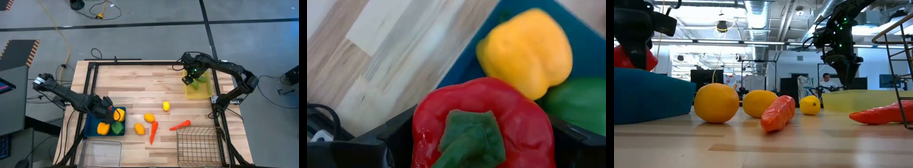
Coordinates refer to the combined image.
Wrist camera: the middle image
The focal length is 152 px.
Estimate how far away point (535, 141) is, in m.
0.067
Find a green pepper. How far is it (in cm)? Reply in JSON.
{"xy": [577, 102], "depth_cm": 13.3}
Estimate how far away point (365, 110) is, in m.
0.208
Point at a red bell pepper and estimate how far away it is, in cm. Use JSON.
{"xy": [482, 122], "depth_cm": 7.0}
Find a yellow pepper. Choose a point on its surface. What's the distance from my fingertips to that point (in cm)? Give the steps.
Where the fingertips would meet: pixel (471, 112), depth ≈ 11.0 cm
Yellow pepper: pixel (526, 51), depth ≈ 12.4 cm
Forward = object depth - fingertip depth = 12.4 - 11.0 = 1.4 cm
Right of the fingertips ≈ 4.6 cm
Down from the fingertips ≈ -4.7 cm
Total distance = √(forward² + right² + down²) = √(1.4² + 4.6² + (-4.7)²) = 6.7 cm
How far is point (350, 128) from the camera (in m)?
0.211
